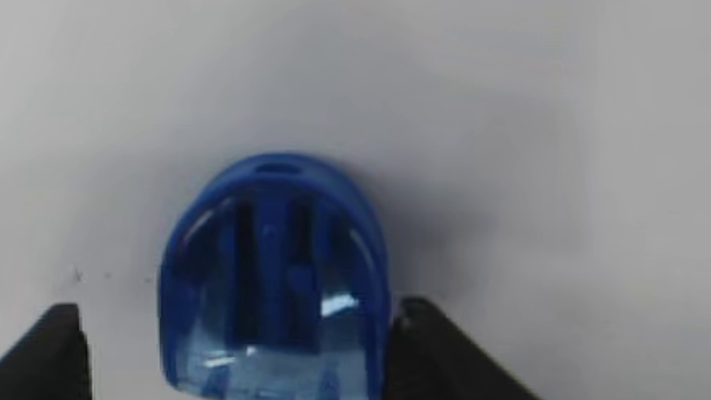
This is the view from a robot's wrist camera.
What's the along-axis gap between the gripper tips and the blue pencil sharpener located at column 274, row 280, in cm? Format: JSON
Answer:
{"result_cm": 0.8}
